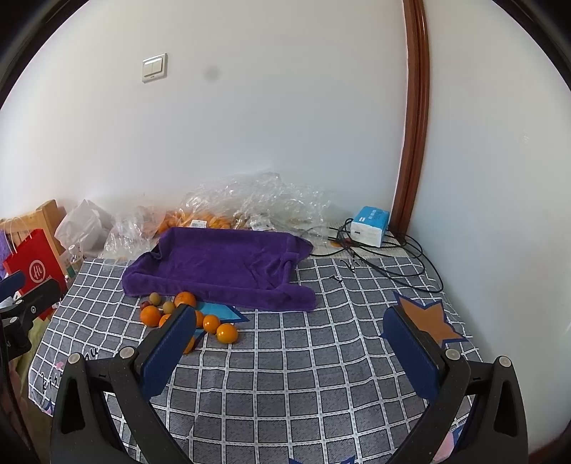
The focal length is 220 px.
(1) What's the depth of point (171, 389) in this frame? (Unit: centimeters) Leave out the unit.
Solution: 23
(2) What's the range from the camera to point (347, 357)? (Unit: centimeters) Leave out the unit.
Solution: 29
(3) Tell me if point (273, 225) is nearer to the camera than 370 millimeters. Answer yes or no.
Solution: No.
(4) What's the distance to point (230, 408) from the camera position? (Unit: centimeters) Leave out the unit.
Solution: 22
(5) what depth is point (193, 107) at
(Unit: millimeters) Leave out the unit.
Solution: 506
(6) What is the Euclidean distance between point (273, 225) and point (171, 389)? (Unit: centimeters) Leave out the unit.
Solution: 45
